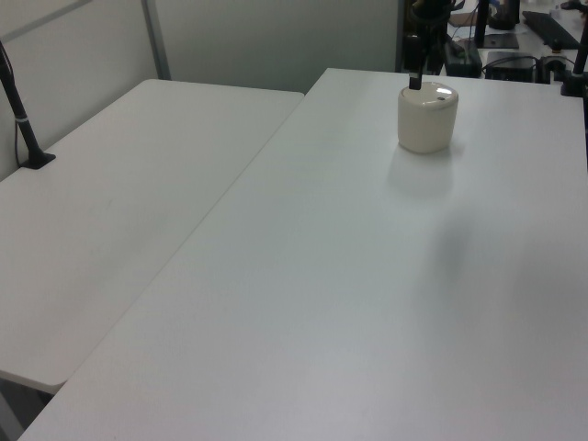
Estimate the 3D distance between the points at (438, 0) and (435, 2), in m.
0.007
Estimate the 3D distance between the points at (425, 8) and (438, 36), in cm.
7.6
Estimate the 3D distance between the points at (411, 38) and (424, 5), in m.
0.06
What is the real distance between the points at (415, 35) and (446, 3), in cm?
7.0
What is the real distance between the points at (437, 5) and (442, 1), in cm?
0.9
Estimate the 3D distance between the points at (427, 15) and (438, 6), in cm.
2.2
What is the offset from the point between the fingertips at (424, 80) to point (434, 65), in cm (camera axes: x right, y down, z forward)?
2.4, -3.3, 1.9
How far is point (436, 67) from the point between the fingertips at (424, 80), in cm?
4.5
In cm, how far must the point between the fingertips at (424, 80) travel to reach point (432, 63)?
4.6
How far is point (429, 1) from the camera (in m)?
0.94
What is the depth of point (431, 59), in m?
1.08
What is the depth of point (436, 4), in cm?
94.7
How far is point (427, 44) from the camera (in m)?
1.00
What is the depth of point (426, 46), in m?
1.00
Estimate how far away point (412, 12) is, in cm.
97.2
